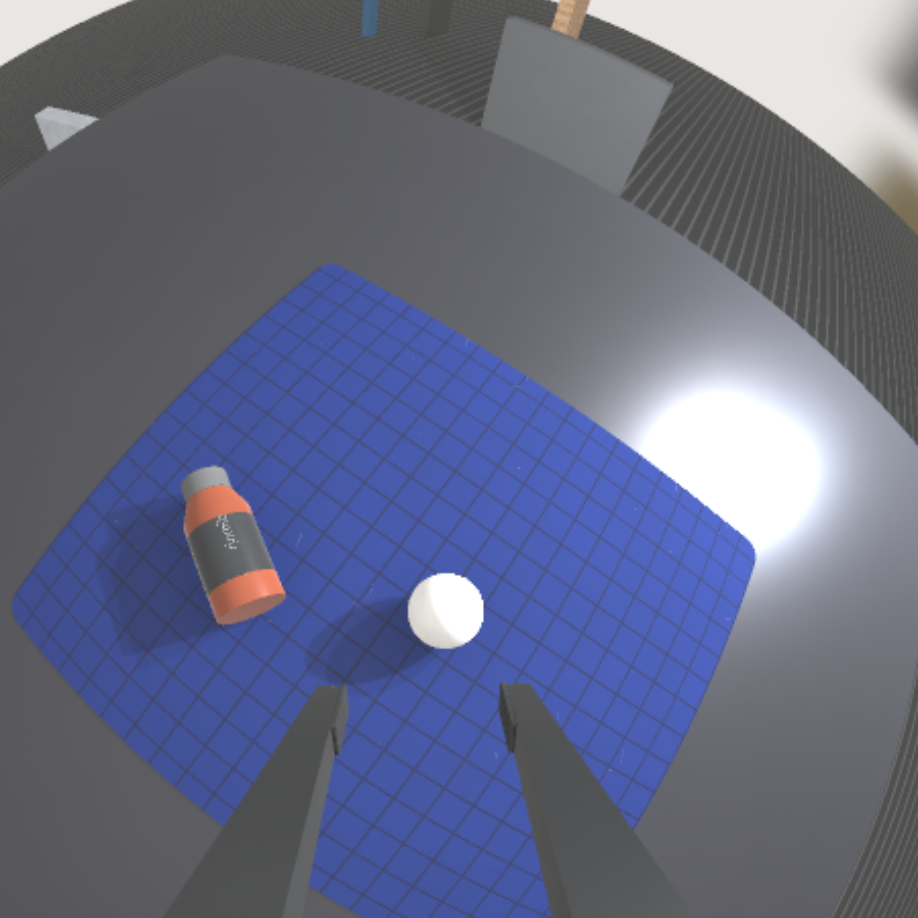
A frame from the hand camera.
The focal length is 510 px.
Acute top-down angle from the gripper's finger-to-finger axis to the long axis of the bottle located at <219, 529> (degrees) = 64
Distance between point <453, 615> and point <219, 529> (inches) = 5.3
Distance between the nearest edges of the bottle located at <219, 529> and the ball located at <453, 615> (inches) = 2.7
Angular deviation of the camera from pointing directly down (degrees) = 27
